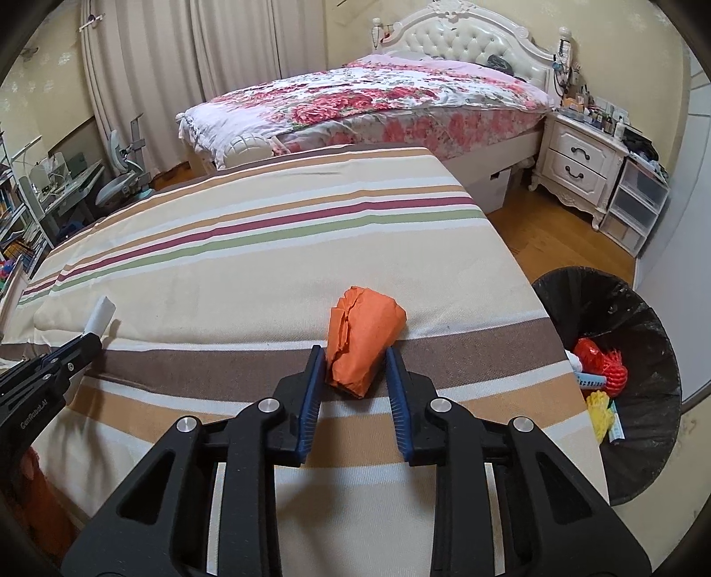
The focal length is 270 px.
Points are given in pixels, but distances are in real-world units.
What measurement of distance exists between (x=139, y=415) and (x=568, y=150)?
1.839 meters

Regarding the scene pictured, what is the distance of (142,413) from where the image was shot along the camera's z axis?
0.112 m

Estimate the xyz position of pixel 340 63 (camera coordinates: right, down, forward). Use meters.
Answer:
(-0.181, -2.542, 2.351)

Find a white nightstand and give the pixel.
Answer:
(578, 164)

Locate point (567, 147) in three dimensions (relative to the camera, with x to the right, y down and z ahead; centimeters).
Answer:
(119.2, -78.8, 105.3)

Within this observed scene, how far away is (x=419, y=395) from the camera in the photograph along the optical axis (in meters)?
0.086

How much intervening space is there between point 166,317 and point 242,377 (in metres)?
0.085

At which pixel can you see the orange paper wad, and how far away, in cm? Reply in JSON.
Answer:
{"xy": [362, 340], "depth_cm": 11.8}

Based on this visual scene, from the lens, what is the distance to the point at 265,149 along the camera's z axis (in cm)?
41.6

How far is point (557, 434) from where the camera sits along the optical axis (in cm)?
9.1

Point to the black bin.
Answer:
(645,453)

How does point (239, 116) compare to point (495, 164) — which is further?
point (495, 164)

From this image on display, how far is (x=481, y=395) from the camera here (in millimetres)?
113

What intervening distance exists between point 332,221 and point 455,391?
0.150 metres

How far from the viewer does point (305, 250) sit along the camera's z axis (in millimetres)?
190

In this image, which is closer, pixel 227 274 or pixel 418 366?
pixel 418 366

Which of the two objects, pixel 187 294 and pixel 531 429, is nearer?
pixel 531 429

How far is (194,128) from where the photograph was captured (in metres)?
0.701

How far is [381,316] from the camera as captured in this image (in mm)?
124

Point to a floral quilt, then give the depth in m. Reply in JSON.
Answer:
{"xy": [382, 102], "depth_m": 0.581}

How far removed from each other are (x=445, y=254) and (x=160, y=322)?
204mm
